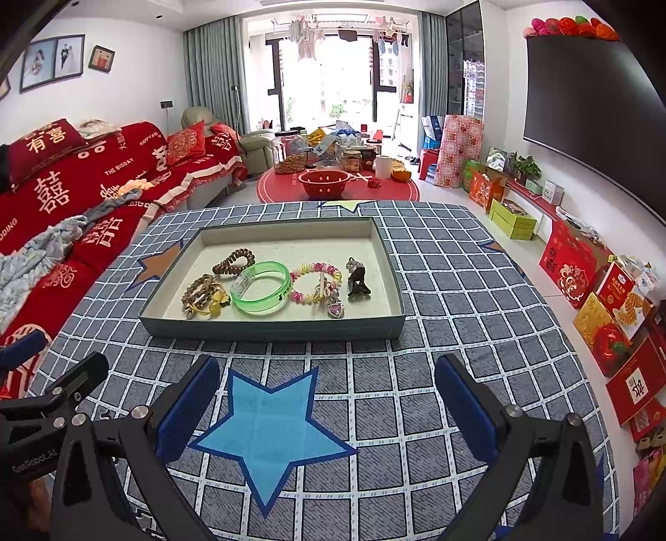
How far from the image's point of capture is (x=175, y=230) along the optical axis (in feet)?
1.577

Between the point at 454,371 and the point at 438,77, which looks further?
the point at 438,77

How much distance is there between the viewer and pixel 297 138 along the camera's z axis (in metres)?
1.285

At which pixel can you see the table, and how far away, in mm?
(437, 271), 334 mm

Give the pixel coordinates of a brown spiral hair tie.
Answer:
(233, 260)

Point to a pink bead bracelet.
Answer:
[312, 279]

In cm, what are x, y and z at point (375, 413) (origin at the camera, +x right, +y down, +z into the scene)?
(4.1, 10.7, 19.1)

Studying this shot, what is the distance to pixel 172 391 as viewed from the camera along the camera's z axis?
0.237ft

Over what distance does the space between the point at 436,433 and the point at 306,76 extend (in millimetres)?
4978

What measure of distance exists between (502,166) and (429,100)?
55.49 inches

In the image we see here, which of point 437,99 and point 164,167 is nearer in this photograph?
point 164,167

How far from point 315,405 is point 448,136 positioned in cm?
265.1

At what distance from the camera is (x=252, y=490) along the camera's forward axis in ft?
0.458

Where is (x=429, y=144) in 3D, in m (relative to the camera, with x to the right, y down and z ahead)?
(1.259, -1.697, 2.591)

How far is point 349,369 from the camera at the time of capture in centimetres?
22.6

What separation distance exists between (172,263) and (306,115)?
4709 millimetres

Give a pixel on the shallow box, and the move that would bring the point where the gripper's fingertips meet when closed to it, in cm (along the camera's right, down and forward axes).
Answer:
(271, 327), offset (-5.2, 0.3, 10.4)

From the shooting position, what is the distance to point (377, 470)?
5.96 inches

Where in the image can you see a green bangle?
[260, 287]

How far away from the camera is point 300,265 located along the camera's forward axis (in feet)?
1.136

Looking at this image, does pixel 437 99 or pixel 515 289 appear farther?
pixel 437 99

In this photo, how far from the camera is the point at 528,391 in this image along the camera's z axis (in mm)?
180
